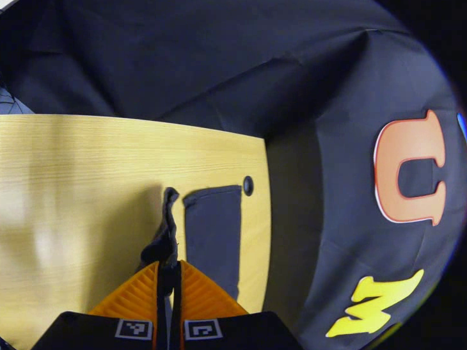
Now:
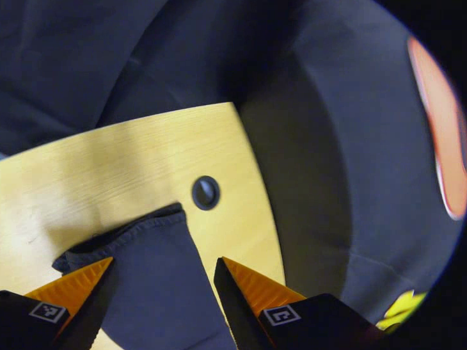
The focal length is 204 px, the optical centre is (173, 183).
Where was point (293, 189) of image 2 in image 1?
[289, 198]
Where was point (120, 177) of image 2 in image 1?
[215, 161]
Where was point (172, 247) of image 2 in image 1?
[228, 212]
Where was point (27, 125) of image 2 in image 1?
[79, 102]
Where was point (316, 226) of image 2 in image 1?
[300, 224]
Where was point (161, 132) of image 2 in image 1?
[234, 144]
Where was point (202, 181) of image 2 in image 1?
[246, 178]
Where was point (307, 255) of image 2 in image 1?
[289, 247]
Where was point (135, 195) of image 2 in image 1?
[219, 174]
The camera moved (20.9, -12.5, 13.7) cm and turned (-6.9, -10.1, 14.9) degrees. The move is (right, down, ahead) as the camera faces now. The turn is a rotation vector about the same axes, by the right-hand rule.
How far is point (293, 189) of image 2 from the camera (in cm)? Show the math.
Match in image 1: (289, 198)
Lens distortion: too large to triangulate
Depth by eye ~ 33.1 cm
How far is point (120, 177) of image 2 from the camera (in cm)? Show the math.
Match in image 1: (215, 161)
Lens distortion: small
Corrected for the turn = (215, 161) rotated by (6.9, 10.1, -14.9) degrees = (244, 118)
Disparity in x = 244 - 120 = 124 px
Pixels from centre = 244 - 173 = 71 px
Depth = (focal length * move right - pixels from centre * move ahead) / disparity = (204 * 20.9 - 71 * 13.7) / 124 = (4263.6 - 972.7) / 124 = 3290.9 / 124 = 26.5 cm
